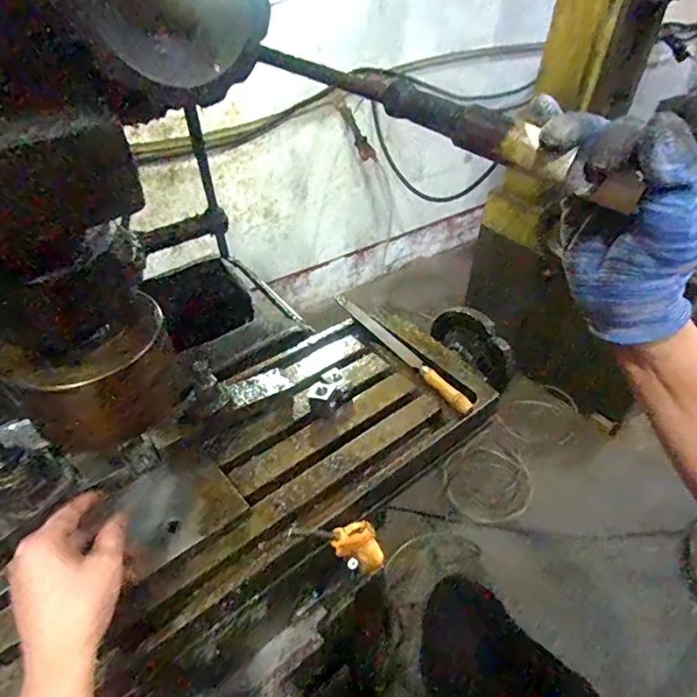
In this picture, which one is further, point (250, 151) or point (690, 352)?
point (250, 151)

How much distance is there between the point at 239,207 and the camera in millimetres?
1746

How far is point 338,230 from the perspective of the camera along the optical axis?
79.53 inches

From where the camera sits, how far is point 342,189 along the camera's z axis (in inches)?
76.32

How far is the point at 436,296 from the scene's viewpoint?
211.4 centimetres

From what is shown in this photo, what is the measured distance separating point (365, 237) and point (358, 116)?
1.495 ft

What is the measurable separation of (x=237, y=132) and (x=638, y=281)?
1.590 metres

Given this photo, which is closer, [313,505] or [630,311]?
[630,311]

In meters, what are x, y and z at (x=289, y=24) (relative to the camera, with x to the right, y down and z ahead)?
(-0.234, -1.294, 2.042)

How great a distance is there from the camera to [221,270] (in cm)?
75.3

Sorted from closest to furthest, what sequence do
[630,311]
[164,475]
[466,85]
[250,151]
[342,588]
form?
[630,311]
[164,475]
[342,588]
[250,151]
[466,85]

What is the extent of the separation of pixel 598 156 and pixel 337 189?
69.79 inches

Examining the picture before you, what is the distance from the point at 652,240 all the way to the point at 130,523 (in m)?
0.468

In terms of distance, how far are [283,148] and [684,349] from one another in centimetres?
164.1

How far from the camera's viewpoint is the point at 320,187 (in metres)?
1.885

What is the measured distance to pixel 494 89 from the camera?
2114mm

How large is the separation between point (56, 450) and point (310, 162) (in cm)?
154.1

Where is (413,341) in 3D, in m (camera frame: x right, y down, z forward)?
(0.092, -0.010, 0.694)

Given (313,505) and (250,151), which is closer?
(313,505)

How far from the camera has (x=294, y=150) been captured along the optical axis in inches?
68.43

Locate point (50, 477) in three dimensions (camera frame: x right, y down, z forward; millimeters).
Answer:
(-267, 116, 449)

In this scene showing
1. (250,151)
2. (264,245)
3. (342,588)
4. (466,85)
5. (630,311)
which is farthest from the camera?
(466,85)

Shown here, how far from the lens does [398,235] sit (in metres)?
2.314
